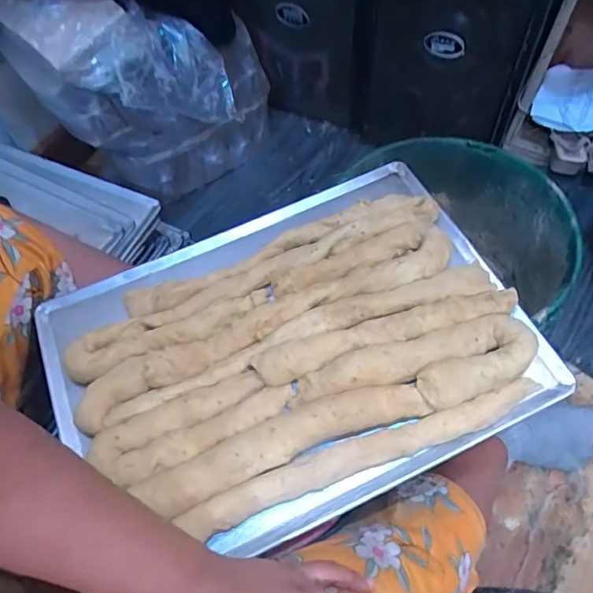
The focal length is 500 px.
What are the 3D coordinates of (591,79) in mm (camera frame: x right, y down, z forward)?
(576, -423, 975)

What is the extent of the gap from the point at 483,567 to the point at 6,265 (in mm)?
697

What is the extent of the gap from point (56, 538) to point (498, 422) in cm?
35.4

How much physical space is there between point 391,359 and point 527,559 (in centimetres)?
42.4

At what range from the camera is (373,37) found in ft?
3.04

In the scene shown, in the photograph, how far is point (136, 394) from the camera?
1.567ft

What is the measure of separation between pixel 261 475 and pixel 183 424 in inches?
3.36

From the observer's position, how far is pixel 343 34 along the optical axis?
3.061 feet

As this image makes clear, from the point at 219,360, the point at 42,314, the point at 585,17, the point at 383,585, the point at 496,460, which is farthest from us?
the point at 585,17

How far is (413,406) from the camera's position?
0.44 metres

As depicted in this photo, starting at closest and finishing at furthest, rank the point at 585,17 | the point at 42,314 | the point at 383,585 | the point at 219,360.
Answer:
the point at 383,585 → the point at 219,360 → the point at 42,314 → the point at 585,17

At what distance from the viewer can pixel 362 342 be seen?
1.540ft

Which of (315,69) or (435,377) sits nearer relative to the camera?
(435,377)

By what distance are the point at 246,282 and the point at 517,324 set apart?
26.8 centimetres

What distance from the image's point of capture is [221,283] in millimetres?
527

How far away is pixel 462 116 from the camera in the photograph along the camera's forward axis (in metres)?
0.88

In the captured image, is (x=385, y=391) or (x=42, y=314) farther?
(x=42, y=314)

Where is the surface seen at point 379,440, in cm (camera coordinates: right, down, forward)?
(7.1, 12.3, 42.4)

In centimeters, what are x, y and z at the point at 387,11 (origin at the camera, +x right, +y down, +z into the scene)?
(15.7, -48.8, 87.0)

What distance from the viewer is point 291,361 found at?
0.46 metres

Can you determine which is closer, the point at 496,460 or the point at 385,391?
the point at 385,391

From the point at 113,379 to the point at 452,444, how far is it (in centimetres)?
31.9

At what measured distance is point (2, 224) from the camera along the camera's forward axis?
55.1 centimetres
